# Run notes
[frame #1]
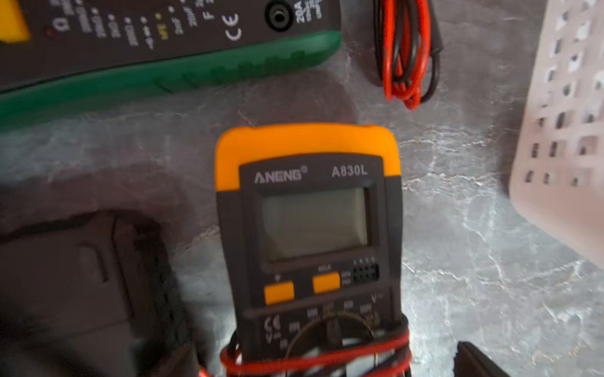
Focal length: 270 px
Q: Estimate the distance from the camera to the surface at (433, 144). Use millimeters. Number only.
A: 132
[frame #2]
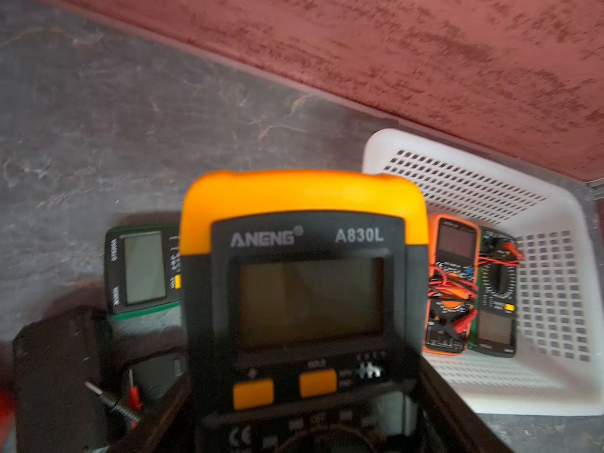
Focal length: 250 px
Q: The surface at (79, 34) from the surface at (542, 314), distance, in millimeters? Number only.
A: 718
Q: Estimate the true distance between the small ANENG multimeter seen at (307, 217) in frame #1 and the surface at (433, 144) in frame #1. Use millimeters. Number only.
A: 81
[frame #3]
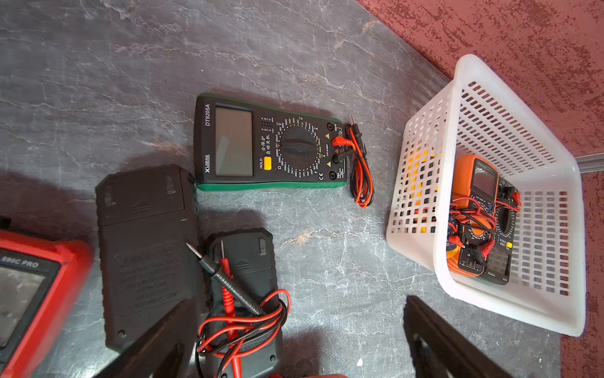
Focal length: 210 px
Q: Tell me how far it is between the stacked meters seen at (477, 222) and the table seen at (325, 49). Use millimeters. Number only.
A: 319
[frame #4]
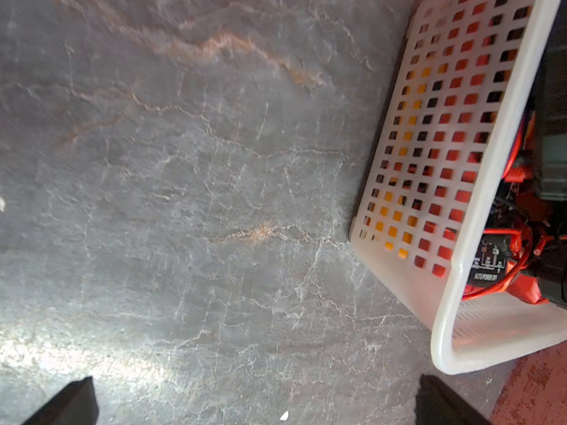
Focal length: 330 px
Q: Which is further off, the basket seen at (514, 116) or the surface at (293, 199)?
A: surface at (293, 199)
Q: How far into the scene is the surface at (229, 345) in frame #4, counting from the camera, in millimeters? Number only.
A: 236
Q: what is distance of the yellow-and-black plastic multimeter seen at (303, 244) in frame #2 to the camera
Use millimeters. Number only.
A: 67
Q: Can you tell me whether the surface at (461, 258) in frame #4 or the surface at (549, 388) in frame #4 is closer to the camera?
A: surface at (461, 258) in frame #4
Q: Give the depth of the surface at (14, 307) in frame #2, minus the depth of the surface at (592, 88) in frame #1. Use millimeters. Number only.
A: 156
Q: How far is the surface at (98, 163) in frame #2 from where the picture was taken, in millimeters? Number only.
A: 298
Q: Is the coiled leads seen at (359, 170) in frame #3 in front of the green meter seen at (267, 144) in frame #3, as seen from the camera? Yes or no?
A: No.
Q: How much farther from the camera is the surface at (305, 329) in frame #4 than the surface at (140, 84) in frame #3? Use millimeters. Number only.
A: 83
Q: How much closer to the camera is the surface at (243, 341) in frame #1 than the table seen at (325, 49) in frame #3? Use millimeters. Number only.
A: 208
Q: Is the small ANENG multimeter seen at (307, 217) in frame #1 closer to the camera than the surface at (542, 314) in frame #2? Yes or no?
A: Yes.
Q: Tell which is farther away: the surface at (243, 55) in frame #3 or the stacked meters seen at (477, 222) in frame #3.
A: stacked meters seen at (477, 222) in frame #3
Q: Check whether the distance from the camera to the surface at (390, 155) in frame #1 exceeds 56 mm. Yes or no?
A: Yes.
